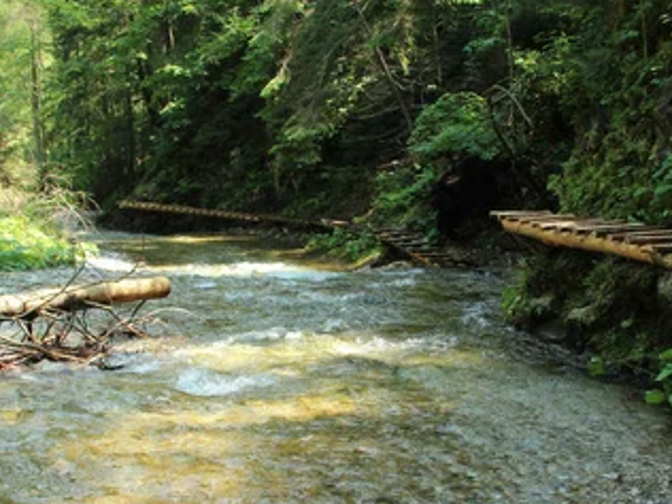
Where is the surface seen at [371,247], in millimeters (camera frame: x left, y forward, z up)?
(-833, 18386, 86)

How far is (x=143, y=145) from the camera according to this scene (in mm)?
37143

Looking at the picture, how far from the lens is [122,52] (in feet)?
104

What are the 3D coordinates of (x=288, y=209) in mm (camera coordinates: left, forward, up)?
(1593, 26791, 1410)

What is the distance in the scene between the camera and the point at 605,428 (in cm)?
618

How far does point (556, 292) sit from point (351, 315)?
9.56 ft

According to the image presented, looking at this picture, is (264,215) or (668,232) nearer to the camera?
(668,232)

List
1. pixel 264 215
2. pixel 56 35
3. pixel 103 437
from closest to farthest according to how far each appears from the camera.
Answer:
pixel 103 437 < pixel 264 215 < pixel 56 35

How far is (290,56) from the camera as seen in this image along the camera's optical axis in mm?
21843

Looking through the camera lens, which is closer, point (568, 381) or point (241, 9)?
point (568, 381)

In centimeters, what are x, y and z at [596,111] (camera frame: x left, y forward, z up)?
(-387, 1156, 207)

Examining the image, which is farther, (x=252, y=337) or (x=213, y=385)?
(x=252, y=337)

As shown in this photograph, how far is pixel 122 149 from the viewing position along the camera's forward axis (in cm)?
3748

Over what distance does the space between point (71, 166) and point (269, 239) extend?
734 inches

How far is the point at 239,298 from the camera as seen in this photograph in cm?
1292

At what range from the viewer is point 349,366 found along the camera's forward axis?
8.32 metres

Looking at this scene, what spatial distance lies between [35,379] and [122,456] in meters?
2.76

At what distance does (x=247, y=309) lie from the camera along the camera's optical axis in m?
11.9

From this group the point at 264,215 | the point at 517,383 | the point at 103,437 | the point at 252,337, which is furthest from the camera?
the point at 264,215

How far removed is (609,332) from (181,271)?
411 inches

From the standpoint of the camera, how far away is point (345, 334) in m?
9.92

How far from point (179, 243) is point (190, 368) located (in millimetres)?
16297

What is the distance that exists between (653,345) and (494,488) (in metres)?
3.57
